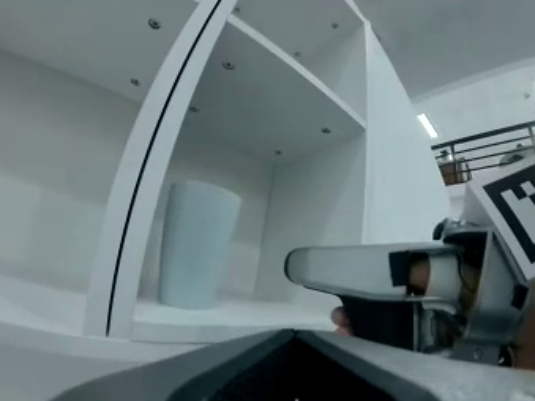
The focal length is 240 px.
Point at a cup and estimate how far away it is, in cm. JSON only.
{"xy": [201, 245], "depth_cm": 21.9}
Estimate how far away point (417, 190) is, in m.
1.177
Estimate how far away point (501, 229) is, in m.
0.102
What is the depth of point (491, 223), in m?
0.107
